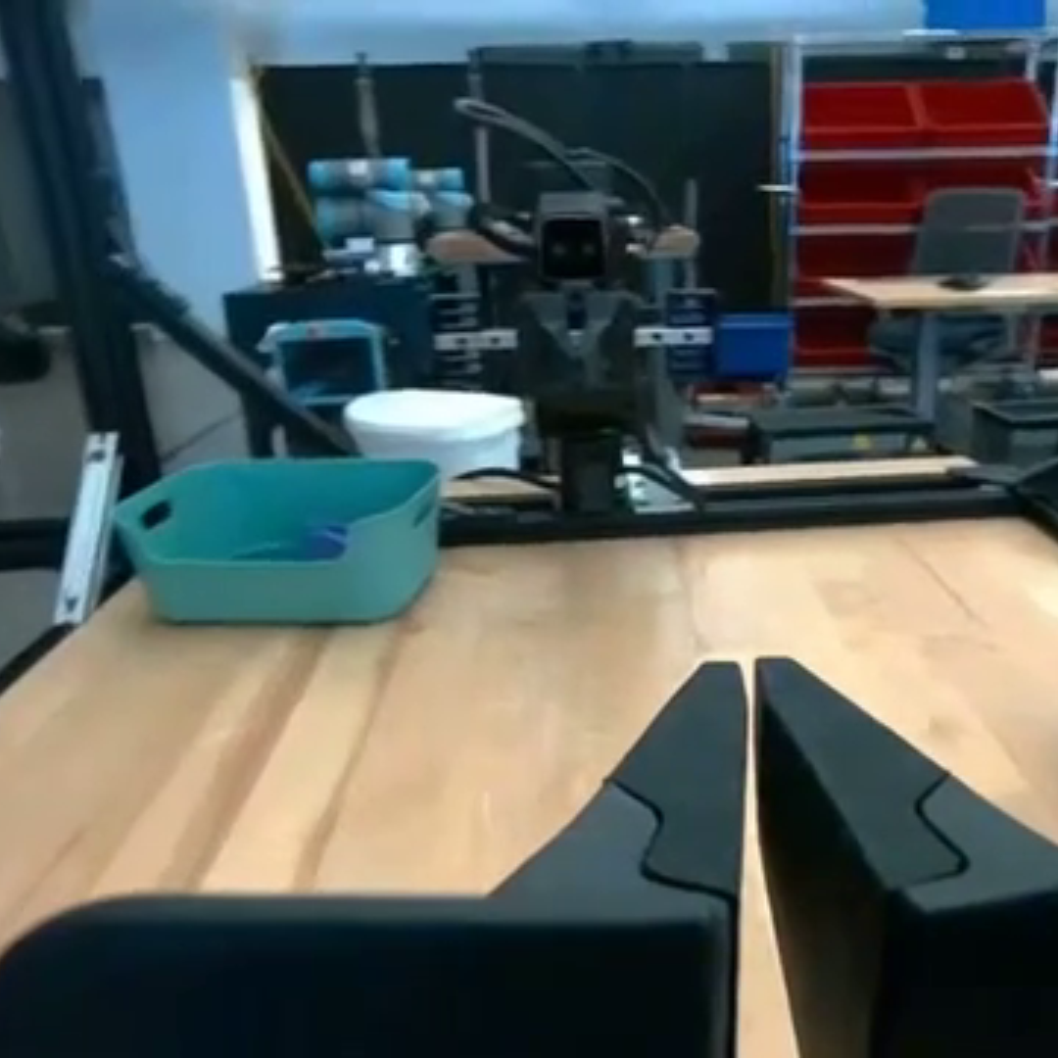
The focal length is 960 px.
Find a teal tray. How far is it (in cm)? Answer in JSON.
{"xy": [271, 542], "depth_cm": 72.8}
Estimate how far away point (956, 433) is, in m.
2.694
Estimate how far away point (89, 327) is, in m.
0.702
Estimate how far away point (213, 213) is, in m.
4.123
